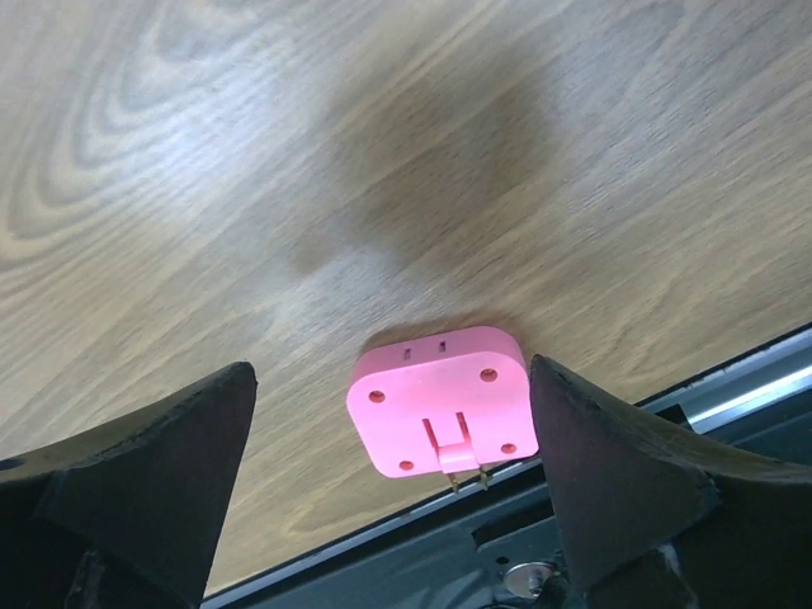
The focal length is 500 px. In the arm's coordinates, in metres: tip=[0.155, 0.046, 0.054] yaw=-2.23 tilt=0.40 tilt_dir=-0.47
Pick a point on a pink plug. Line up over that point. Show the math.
Pink plug: pixel (438, 402)
Going straight down, the gripper lands at: (401, 317)
Error right in the image ≈ 0.014 m
Error up in the image ≈ -0.026 m
Image right, in the arm's axes = (cos(yaw), sin(yaw)) = (cos(-2.23), sin(-2.23)) = (-0.612, -0.790)
Image up, in the arm's axes = (-sin(yaw), cos(yaw)) = (0.790, -0.612)
Move = error right × image right + error up × image up = 0.014 × (-0.612, -0.790) + (-0.026) × (0.790, -0.612) = (-0.029, 0.005) m
Target = tip + move = (0.155, 0.046) + (-0.029, 0.005) = (0.126, 0.051) m
Distance to move = √((-0.029)² + 0.005²) = 0.029 m
Lined up to begin with (within 0.02 m)? 0.029 ≥ 0.02, so no
